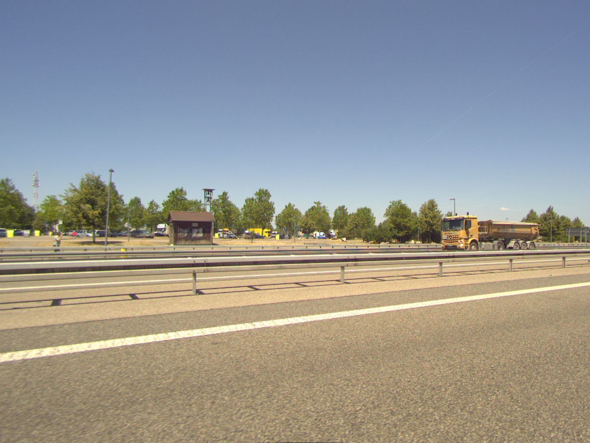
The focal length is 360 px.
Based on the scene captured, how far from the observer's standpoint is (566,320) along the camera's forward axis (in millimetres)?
5949

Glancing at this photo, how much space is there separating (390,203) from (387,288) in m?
65.5

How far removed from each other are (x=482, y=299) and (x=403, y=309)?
2.10 meters

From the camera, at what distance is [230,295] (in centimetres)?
778

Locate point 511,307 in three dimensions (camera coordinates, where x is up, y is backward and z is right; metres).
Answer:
(-1.60, -6.87, 4.18)

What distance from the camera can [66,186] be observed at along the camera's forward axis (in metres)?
39.1

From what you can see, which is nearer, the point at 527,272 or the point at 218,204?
the point at 527,272

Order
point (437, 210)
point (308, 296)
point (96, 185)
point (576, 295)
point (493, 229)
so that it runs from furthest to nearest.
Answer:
point (437, 210) → point (96, 185) → point (493, 229) → point (576, 295) → point (308, 296)

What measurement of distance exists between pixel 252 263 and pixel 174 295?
70.0 inches

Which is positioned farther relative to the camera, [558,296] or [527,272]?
[527,272]

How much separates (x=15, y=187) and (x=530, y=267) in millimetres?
88228

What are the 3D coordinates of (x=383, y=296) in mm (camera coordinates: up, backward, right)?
(-1555, -7772, 1913)

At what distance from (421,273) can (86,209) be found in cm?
3566

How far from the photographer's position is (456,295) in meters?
7.93

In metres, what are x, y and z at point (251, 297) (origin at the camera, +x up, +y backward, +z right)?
(-1.50, -7.46, -0.88)

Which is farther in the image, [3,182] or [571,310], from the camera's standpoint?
[3,182]

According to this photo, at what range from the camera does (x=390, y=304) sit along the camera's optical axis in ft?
23.0

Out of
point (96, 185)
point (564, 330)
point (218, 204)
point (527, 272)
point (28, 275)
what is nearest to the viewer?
point (564, 330)

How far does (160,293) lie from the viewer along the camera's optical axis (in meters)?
7.99

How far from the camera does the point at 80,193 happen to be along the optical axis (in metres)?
37.2

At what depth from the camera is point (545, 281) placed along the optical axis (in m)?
10.3

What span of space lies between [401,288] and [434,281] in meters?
1.86

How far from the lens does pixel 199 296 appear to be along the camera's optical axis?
7.73m
